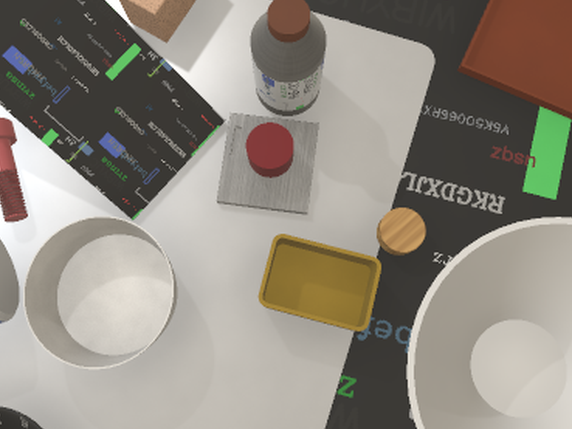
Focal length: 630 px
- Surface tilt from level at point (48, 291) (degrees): 82 degrees
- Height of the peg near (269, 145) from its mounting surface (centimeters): 3 centimeters
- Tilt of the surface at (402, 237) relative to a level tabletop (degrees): 0 degrees
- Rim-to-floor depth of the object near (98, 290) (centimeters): 5 centimeters
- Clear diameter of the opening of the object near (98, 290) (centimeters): 11 centimeters
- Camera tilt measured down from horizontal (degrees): 80 degrees
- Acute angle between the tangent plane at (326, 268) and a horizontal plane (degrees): 0 degrees
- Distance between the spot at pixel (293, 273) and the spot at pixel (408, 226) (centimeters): 10 centimeters
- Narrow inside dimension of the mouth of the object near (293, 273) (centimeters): 5 centimeters
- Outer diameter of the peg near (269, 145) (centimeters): 4 centimeters
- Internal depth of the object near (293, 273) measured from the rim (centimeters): 4 centimeters
